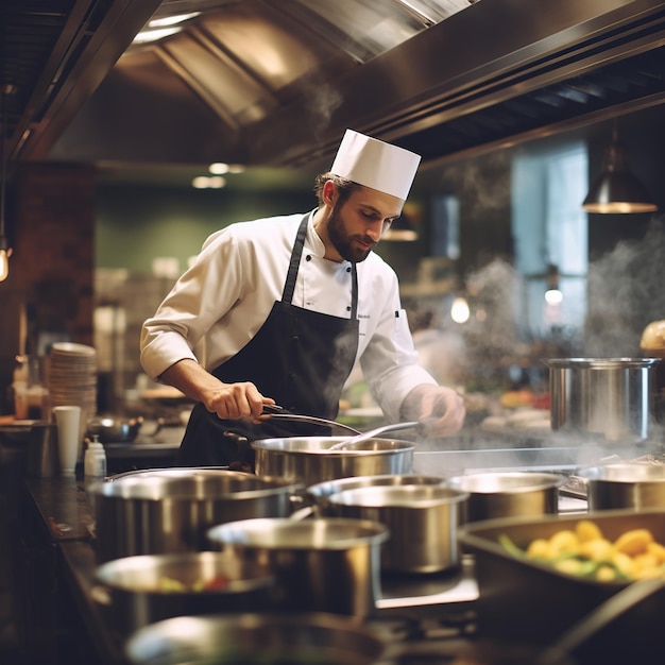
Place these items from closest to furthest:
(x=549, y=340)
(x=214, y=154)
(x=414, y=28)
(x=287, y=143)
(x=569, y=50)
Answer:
(x=569, y=50), (x=414, y=28), (x=287, y=143), (x=214, y=154), (x=549, y=340)

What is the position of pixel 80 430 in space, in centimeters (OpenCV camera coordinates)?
(-89, 35, 351)

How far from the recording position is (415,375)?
3092mm

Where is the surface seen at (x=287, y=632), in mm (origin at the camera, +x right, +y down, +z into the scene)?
(-46, 307, 1021)

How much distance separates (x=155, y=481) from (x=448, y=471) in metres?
1.03

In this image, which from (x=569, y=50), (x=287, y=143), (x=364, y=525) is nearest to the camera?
(x=364, y=525)

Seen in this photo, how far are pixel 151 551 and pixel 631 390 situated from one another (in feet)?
5.53

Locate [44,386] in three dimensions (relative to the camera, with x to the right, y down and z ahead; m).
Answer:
(-1.43, 0.27, 4.96)

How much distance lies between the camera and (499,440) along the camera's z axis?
370 centimetres

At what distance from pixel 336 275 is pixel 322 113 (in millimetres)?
639

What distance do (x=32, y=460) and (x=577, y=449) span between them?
1.67 meters

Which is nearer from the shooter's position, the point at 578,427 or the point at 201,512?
the point at 201,512

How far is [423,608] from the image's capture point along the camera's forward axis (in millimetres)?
1419

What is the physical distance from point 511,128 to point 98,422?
184 centimetres

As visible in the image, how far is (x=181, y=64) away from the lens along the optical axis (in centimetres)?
457

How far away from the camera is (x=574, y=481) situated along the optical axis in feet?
7.93

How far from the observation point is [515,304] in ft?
28.2

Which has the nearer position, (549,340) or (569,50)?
(569,50)

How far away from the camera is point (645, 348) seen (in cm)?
319

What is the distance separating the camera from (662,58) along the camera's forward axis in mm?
2277

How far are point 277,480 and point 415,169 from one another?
1.56 m

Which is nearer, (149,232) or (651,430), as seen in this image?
(651,430)

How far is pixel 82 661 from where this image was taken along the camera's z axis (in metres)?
1.66
